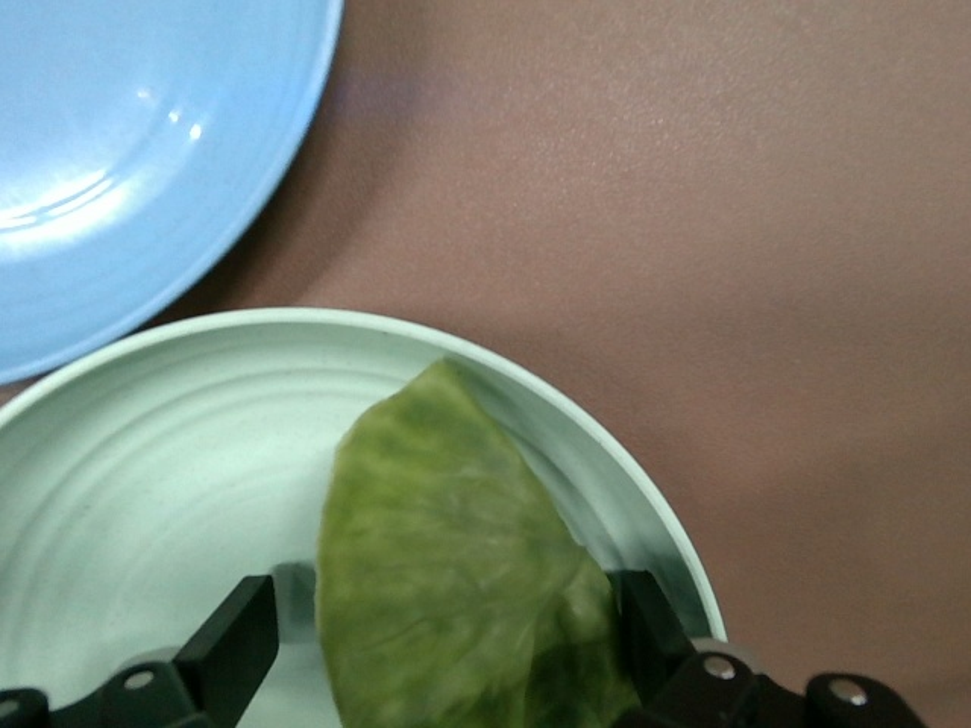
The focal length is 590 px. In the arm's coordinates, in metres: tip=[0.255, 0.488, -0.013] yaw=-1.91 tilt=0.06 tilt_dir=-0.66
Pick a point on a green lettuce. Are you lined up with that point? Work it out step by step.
Green lettuce: pixel (457, 577)
Spot straight below the gripper: (450, 580)
Offset right in the picture ~ 0.003 m
Offset up in the picture ~ 0.016 m
Picture right, in the arm's axes = (cos(yaw), sin(yaw)) = (cos(-1.91), sin(-1.91)) = (-0.333, -0.943)
Picture up, in the arm's axes = (-sin(yaw), cos(yaw)) = (0.943, -0.333)
Move = offset right * picture right + offset up * picture up = 0.003 * (-0.333, -0.943) + 0.016 * (0.943, -0.333) = (0.014, -0.008) m
Goal = tip + move = (0.255, 0.488) + (0.014, -0.008) = (0.269, 0.480) m
Length of the move = sqrt(0.014**2 + (-0.008)**2) = 0.016 m
Lined up (within 0.02 m)? 0.016 < 0.02, so yes
